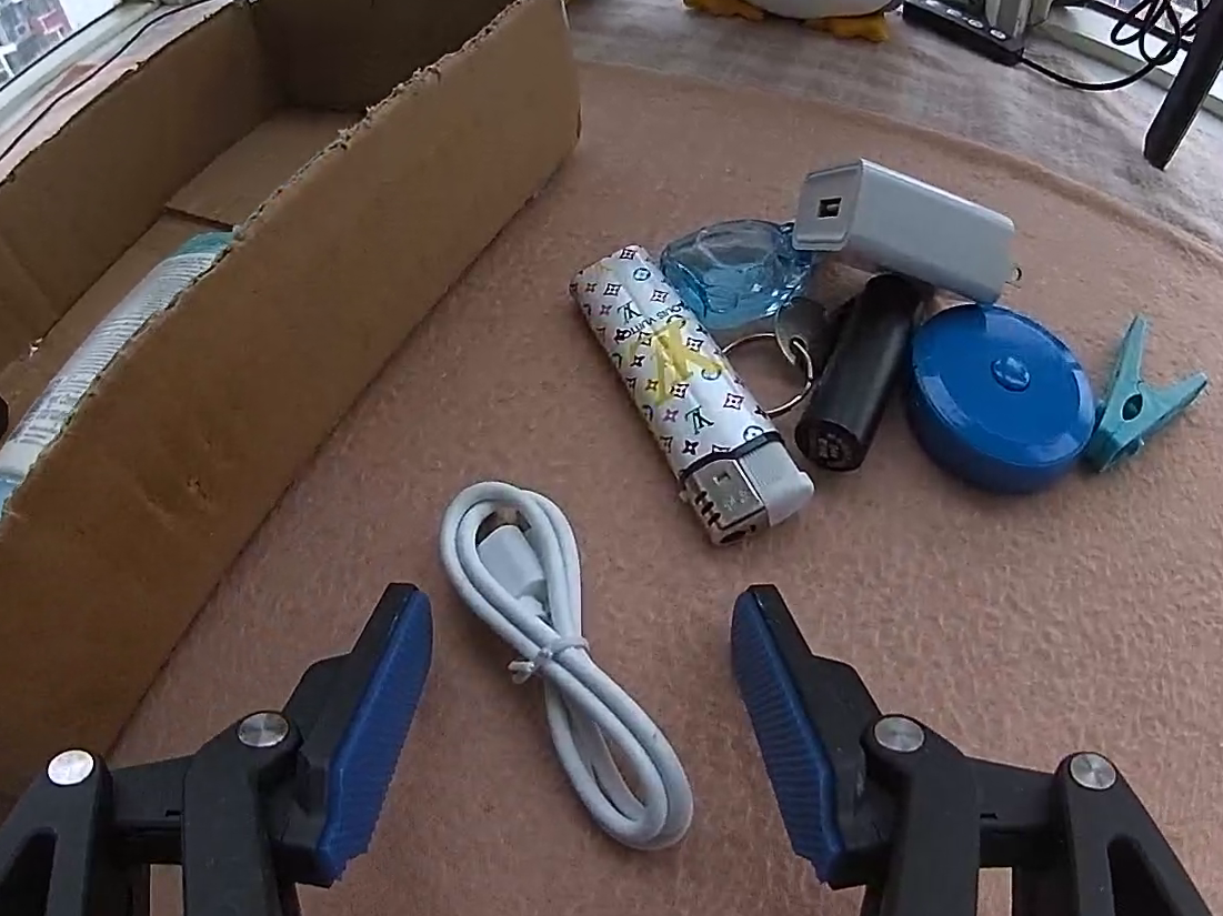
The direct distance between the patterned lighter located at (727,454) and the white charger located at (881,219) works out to 6 cm.
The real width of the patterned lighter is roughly 2 cm.
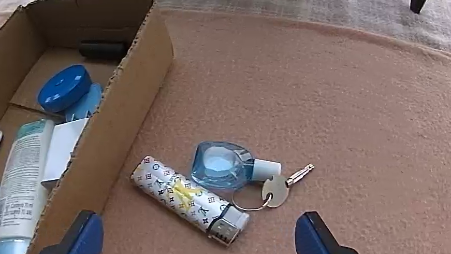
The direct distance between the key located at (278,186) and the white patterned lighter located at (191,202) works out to 5 cm.
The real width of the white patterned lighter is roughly 2 cm.
